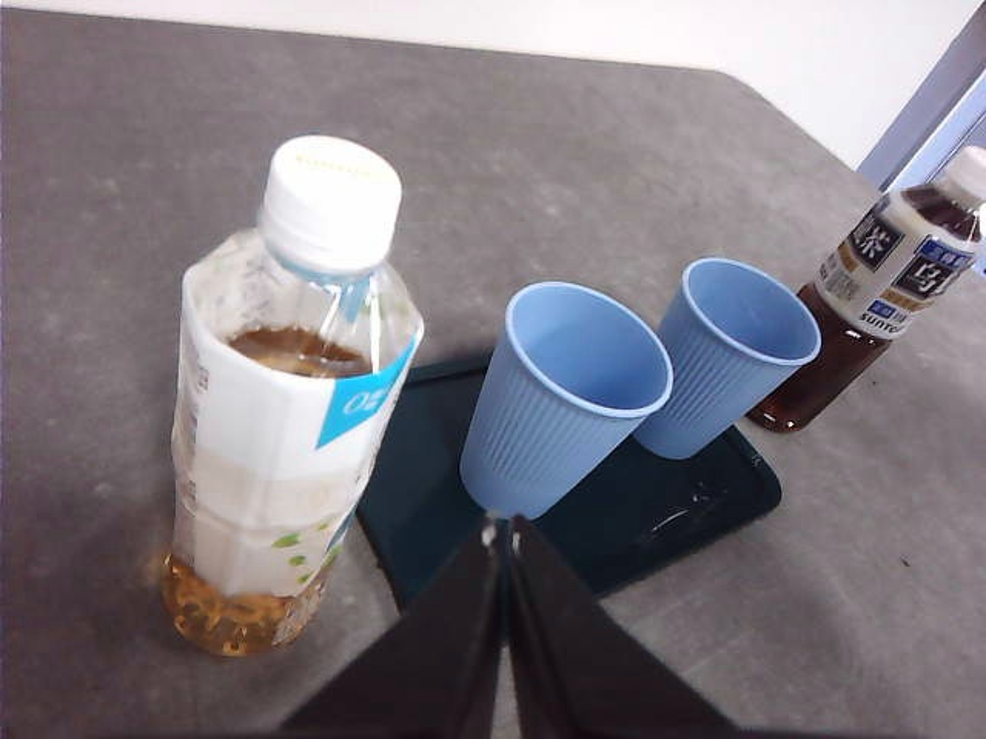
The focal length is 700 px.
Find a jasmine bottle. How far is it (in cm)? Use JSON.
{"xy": [284, 399], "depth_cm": 17.4}
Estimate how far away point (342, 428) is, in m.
0.188
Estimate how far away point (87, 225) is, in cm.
41.3
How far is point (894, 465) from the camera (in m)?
0.529
